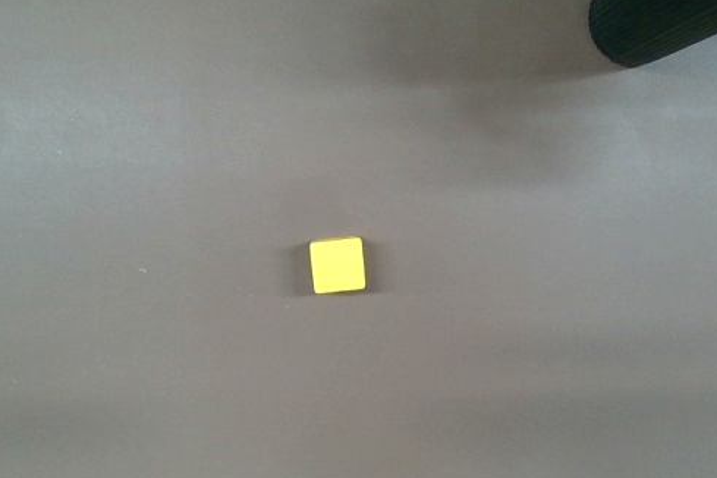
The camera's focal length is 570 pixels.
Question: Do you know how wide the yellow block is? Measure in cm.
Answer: My estimate is 5.0 cm.

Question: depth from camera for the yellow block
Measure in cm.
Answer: It's 54.2 cm away.

